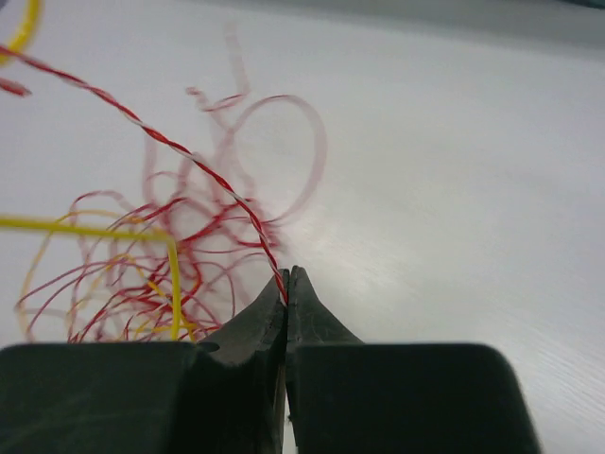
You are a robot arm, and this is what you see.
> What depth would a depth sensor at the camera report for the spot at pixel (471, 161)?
~246 mm
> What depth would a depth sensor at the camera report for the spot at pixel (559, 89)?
~245 mm
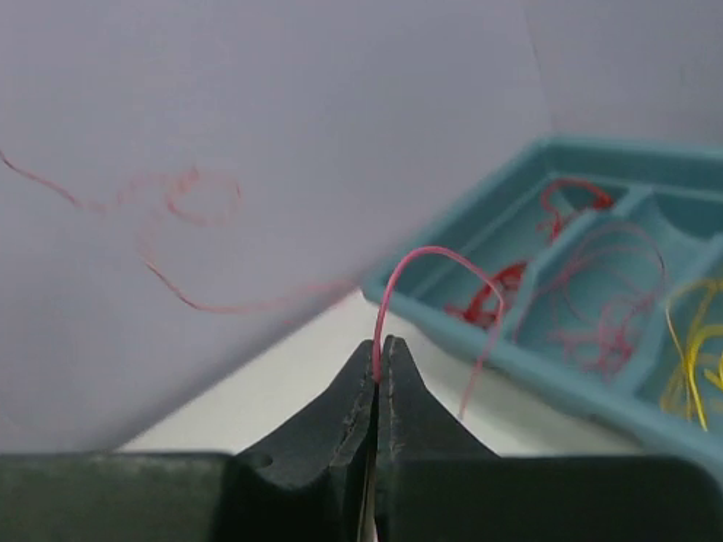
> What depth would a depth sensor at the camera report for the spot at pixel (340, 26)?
~615 mm
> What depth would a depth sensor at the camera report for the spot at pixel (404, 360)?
~124 mm
